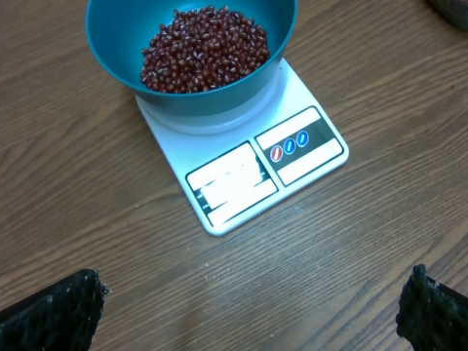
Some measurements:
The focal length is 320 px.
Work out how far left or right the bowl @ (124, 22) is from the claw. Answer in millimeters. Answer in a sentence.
With respect to the gripper tips, the lateral displacement of the bowl @ (124, 22) is 118 mm to the left.
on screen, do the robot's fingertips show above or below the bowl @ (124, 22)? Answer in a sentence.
The robot's fingertips appear below the bowl @ (124, 22) in the 2D image.
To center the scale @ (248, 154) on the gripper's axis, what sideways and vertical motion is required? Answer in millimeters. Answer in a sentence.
The in-plane displacement from the gripper axis to the scale @ (248, 154) amounts to 8 mm to the left and 39 mm down.
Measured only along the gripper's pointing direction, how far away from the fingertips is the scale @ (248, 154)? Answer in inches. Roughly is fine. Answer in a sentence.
The approach-axis offset between the TCP and the scale @ (248, 154) is 8 in.
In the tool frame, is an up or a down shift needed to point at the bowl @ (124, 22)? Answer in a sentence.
In the gripper's frame, pointing straight at the bowl @ (124, 22) requires the gripper to move up.
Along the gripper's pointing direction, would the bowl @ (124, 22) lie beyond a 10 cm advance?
yes
